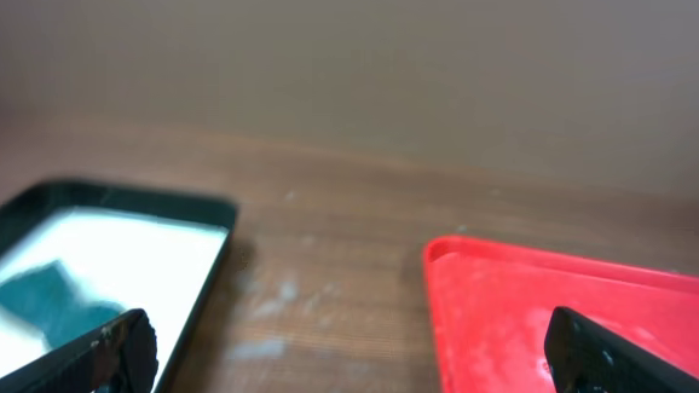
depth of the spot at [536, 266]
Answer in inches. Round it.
17 inches
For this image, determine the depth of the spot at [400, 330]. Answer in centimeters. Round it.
32 centimeters
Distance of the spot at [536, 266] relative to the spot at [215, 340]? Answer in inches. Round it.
13 inches
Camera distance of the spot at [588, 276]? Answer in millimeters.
423 millimeters
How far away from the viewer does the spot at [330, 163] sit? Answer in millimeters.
572 millimeters
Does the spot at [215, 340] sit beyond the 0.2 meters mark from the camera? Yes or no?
Yes
